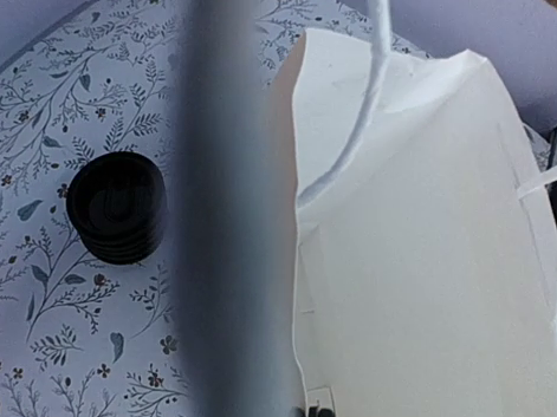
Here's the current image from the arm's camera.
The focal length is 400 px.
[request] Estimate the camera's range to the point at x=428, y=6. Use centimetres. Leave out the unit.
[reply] 55.7
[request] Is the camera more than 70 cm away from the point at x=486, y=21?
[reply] nope
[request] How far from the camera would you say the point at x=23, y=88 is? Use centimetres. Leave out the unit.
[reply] 44.5
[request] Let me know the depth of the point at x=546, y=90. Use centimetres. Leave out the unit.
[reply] 53.2
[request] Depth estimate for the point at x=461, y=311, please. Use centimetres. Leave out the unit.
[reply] 18.2
